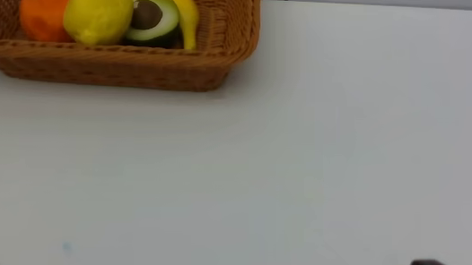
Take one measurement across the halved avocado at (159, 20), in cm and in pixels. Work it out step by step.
Actual span ≈ 5.0 cm
Opposite edges: (131, 18), (179, 22)
Apparent span = √((179 − 131)² + (22 − 18)²) = 48 px
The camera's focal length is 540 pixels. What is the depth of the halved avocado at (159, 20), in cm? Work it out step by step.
Depth = focal length × actual span ÷ apparent span = 540 × 5.0 ÷ 48 = 56.2 cm
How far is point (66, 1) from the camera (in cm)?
55.1
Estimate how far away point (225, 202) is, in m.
0.466
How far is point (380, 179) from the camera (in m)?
0.483
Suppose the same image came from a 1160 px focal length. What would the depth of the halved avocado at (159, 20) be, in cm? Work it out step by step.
Depth = focal length × actual span ÷ apparent span = 1160 × 5.0 ÷ 48 = 120.8 cm
